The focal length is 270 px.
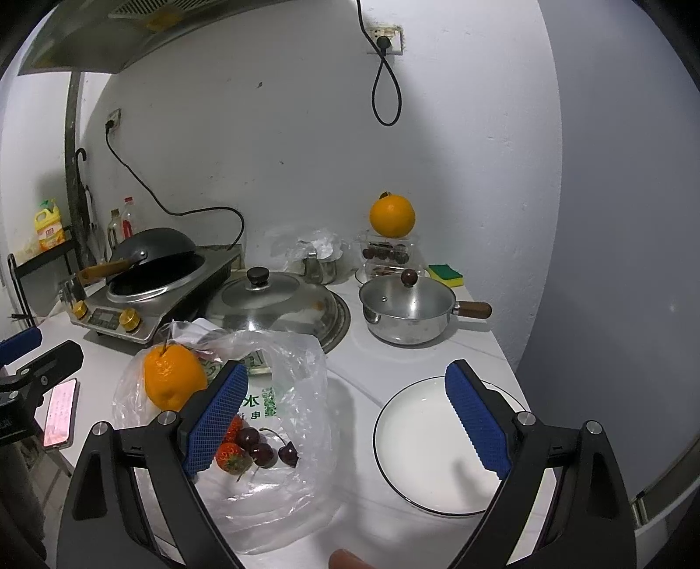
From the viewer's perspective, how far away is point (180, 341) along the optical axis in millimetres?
333

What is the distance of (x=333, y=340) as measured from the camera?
0.445m

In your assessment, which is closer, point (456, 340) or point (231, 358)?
point (231, 358)

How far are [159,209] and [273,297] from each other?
0.628 metres

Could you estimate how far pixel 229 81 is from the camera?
1.778ft

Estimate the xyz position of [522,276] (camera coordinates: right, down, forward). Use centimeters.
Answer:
(52.0, -3.1, 67.5)

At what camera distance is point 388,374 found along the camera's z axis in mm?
371

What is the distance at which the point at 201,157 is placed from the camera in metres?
0.647

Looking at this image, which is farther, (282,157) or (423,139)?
(282,157)

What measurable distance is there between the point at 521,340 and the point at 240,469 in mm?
888

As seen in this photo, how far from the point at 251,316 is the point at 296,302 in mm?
81

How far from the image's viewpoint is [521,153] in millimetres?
538

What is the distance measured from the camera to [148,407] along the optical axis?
0.783 feet

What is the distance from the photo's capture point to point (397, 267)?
0.575 meters

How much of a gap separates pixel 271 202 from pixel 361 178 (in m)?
0.246

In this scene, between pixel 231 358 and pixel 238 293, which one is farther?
pixel 238 293

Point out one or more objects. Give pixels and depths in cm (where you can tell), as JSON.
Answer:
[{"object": "empty white plate", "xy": [438, 442], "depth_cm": 25.1}, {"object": "clear plastic bag", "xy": [298, 438]}, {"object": "sponge", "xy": [445, 275]}, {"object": "phone", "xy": [59, 414]}, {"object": "orange", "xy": [174, 377], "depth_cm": 26.4}, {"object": "small saucepan", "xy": [407, 311]}]

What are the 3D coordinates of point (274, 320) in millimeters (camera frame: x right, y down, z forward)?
(-116, 54, 424)
